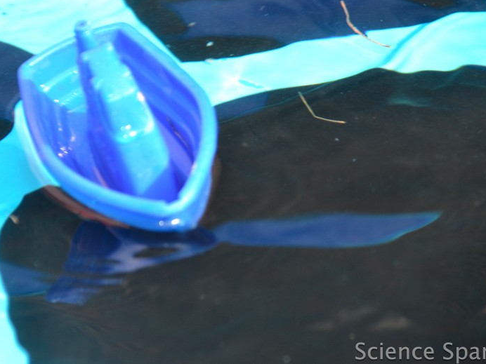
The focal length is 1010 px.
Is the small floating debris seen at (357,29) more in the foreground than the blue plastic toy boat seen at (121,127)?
no

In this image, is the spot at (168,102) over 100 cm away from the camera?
no

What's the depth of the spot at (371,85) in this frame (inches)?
Approximately 19.2 in.

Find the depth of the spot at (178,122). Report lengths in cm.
Around 43.9 cm.

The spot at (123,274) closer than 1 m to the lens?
yes

